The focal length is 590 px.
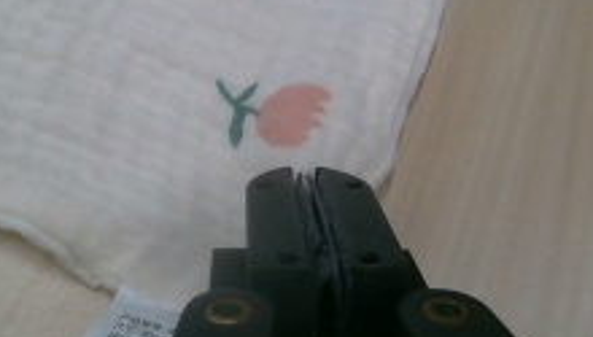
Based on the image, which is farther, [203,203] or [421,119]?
[421,119]

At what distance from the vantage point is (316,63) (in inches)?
5.68

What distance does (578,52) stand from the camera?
0.546ft

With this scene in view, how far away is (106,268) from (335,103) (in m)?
0.064

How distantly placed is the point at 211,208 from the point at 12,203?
41mm

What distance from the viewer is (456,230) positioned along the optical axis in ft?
0.438

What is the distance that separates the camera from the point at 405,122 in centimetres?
14.2

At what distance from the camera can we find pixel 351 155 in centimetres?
13.0

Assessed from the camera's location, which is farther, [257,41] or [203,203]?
[257,41]

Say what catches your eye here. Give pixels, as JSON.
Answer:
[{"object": "cloth", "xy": [82, 60]}]

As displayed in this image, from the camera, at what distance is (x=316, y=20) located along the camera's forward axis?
0.151 meters

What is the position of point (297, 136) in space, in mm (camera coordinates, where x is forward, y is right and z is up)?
(131, 0, 7)

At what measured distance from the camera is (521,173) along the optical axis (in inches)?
5.70

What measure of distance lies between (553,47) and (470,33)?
0.024 m

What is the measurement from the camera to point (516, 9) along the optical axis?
0.552 feet

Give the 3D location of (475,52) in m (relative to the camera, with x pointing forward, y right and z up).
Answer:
(0.158, 0.046, 0.030)

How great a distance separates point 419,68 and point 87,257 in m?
0.090
